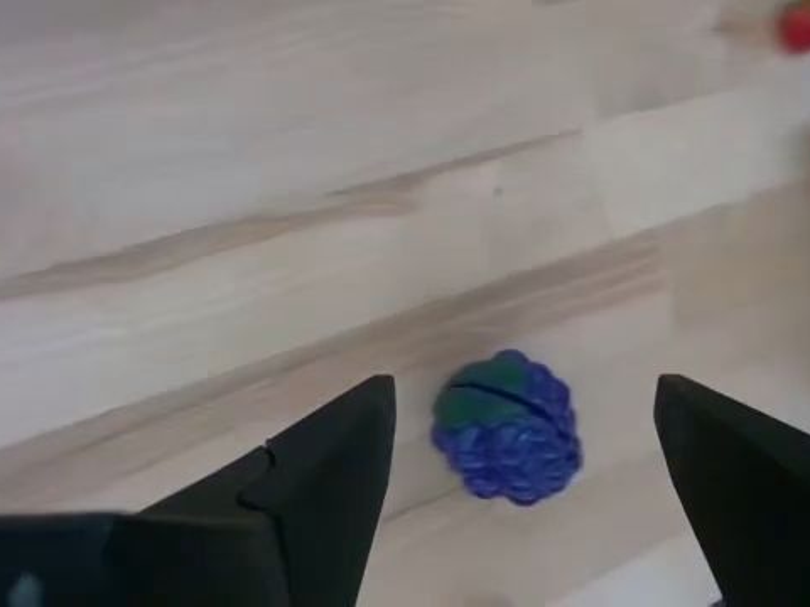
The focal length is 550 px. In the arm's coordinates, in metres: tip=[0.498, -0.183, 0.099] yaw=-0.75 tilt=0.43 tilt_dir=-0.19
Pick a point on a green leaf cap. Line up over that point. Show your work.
Green leaf cap: at (471, 393)
Spot straight below the gripper: (411, 330)
Gap right in the image: about 0.015 m
Gap up in the image: about -0.019 m
Image right, in the arm's axes = (cos(yaw), sin(yaw)) = (cos(-0.75), sin(-0.75)) = (0.732, -0.682)
Image up, in the arm's axes = (-sin(yaw), cos(yaw)) = (0.682, 0.732)
Move = gap right * image right + gap up * image up = 0.015 * (0.732, -0.682) + (-0.019) * (0.682, 0.732) = (-0.002, -0.024) m
New position = tip + move = (0.498, -0.183) + (-0.002, -0.024) = (0.496, -0.207) m
Distance to move = sqrt((-0.002)^2 + (-0.024)^2) = 0.024 m
Already lined up (within 0.02 m)? 0.024 >= 0.02, so no
